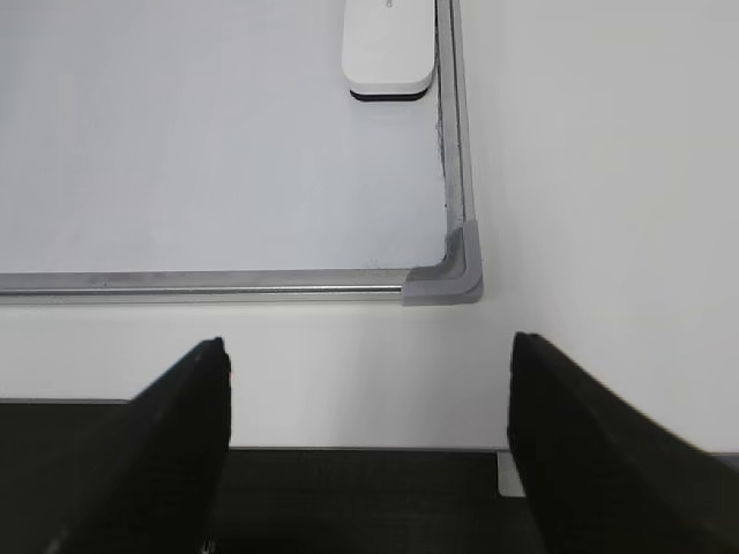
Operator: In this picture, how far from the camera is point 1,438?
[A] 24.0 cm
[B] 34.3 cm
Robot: B
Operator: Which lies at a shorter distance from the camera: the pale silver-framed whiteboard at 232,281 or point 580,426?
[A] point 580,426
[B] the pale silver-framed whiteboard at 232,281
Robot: A
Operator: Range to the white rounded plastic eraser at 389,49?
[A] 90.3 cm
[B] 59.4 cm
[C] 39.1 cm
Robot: C
